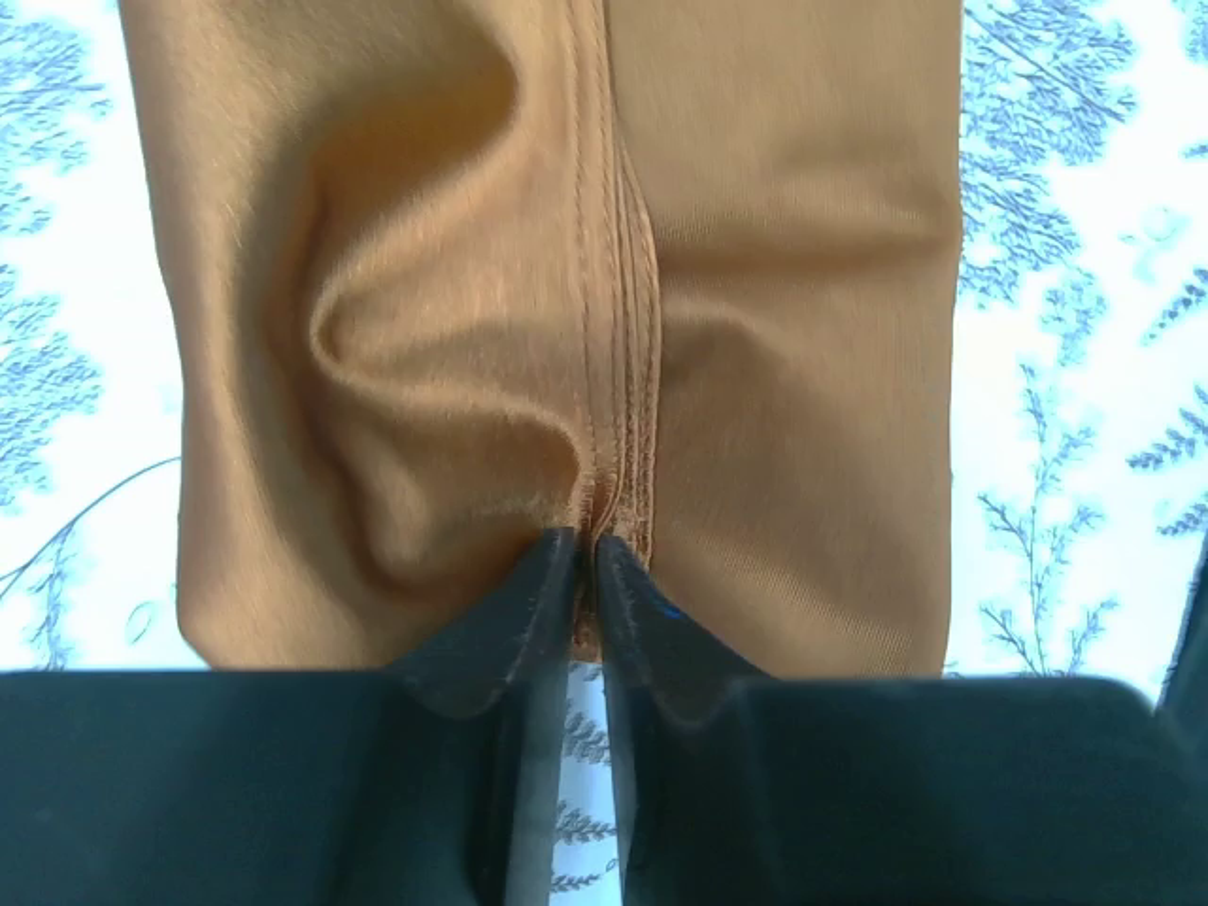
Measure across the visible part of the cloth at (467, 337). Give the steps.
Actual size ≈ 15.3 cm
Opposite edges: (180, 337), (950, 337)
Apparent size = 950 - 180 = 770 px
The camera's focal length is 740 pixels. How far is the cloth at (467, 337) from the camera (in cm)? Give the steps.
Distance = focal length × actual size / apparent size = 740 × 15.3 / 770 = 14.7 cm
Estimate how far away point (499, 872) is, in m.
0.070
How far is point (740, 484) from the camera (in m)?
0.153
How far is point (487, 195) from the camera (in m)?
0.138
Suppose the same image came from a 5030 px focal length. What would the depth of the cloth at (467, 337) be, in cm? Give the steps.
Distance = focal length × actual size / apparent size = 5030 × 15.3 / 770 = 99.9 cm
